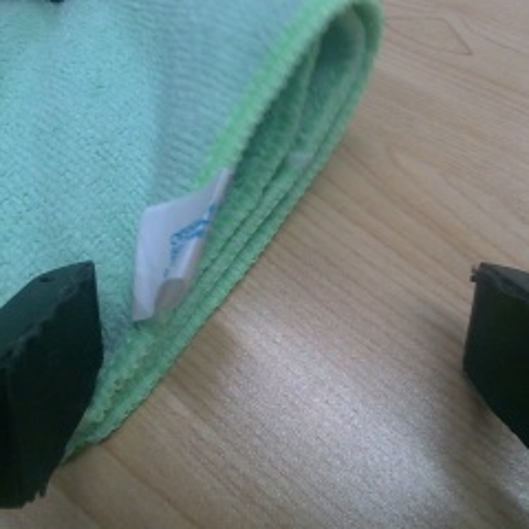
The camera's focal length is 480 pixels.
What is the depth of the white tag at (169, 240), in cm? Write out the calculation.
Actual span ≈ 1.2 cm
Opposite edges: (139, 229), (201, 252)
Span in the image = √((201 - 139)² + (252 - 229)²) = 66 px
Distance from the camera = focal length × actual span / span in the image = 480 × 1.2 / 66 = 8.7 cm
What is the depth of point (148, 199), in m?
0.095
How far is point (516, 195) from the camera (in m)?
0.122
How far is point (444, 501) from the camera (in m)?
0.090
